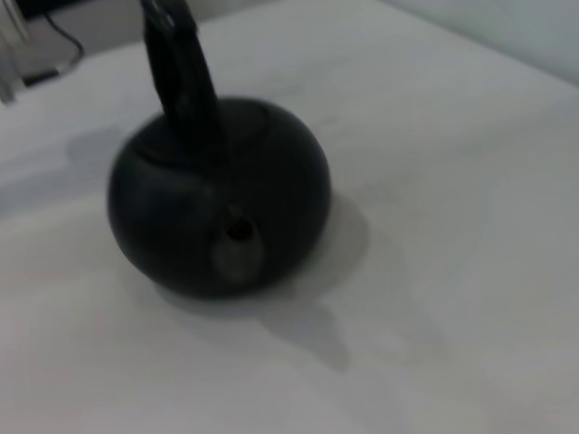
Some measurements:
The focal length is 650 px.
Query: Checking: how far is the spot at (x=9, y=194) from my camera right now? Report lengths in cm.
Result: ~52.4 centimeters
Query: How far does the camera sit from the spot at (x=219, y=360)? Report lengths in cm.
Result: ~34.3 centimeters
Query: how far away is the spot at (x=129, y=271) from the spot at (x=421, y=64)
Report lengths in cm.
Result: ~32.5 centimeters
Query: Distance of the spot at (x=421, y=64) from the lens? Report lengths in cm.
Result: ~58.5 centimeters
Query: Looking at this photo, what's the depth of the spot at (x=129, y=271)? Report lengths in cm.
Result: ~41.8 centimeters
